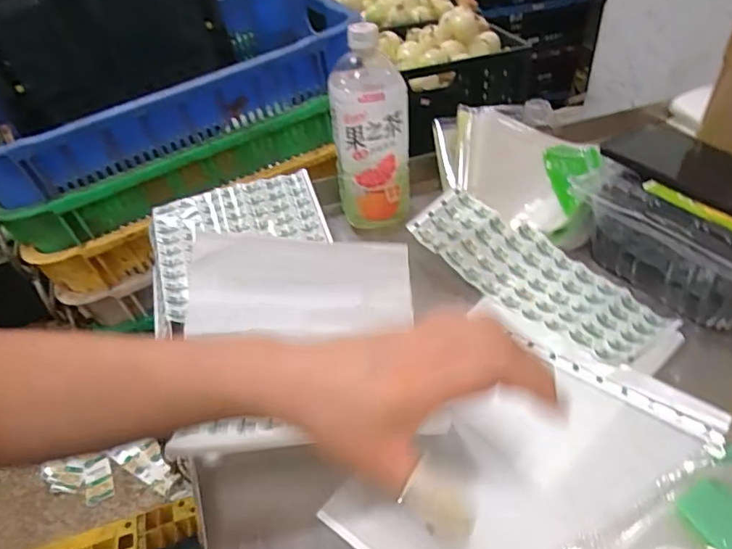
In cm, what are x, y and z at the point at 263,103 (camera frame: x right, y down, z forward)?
(-14.5, -24.2, 74.2)

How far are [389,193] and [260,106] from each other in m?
0.27

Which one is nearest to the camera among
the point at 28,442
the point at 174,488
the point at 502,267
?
the point at 28,442

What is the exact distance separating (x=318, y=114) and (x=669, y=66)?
1.04 m

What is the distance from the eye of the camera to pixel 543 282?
537 mm

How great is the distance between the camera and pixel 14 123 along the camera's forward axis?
2.869 ft

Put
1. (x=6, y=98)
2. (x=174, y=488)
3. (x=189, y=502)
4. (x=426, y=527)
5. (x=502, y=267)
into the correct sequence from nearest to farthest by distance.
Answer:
1. (x=426, y=527)
2. (x=502, y=267)
3. (x=6, y=98)
4. (x=189, y=502)
5. (x=174, y=488)

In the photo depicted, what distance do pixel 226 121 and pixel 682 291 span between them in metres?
0.61

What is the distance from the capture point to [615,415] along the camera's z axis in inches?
16.46

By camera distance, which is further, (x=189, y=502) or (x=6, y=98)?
(x=189, y=502)

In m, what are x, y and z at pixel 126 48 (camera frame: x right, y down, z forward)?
(-0.413, -0.391, 0.909)

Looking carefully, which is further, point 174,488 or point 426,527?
point 174,488

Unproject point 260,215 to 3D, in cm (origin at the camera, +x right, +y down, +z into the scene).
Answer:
(-12.6, -7.1, 62.2)

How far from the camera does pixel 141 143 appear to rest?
71.4cm

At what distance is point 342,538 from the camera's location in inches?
14.42

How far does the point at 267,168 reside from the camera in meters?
0.80

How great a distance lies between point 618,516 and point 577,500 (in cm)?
2.7

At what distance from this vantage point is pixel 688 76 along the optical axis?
1.26 meters

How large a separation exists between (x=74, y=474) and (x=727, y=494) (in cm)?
140.5

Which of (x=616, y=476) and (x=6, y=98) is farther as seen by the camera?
(x=6, y=98)

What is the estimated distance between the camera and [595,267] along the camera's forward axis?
55.7 centimetres

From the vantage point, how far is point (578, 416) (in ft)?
1.36

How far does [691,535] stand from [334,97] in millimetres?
478
